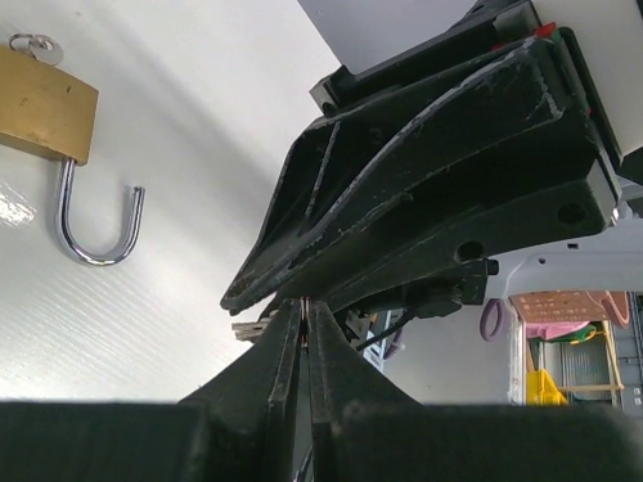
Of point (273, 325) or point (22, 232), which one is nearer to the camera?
point (273, 325)

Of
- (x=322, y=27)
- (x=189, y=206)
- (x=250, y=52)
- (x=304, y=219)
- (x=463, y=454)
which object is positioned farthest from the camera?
(x=322, y=27)

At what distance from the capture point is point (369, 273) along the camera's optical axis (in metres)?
0.166

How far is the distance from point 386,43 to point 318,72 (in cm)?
13.2

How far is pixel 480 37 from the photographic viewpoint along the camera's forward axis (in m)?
0.156

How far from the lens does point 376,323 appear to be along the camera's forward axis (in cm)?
55.0

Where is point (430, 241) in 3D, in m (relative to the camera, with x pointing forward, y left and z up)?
(0.161, -0.035, 0.000)

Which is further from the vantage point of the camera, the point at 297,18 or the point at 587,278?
the point at 297,18

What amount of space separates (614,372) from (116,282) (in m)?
4.200

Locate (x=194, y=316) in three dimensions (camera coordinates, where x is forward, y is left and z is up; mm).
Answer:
(359, 91, -55)

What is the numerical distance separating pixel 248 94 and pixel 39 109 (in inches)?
8.41

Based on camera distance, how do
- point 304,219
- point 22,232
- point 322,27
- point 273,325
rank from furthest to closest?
point 322,27 → point 22,232 → point 304,219 → point 273,325

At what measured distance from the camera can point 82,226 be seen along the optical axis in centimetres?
30.6

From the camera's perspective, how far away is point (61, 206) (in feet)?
0.957

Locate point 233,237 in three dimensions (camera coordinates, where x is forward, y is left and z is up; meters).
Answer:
(0.408, 0.072, 0.003)

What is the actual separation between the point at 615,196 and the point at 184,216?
29.0cm

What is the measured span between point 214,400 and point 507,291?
1.266 ft

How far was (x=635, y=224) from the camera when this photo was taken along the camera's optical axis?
0.398 metres

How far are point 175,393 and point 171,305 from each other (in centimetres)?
6.0

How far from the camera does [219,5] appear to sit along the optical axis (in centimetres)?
45.6

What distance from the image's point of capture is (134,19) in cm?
37.3

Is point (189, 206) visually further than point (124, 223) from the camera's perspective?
Yes

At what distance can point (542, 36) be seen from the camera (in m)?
0.138
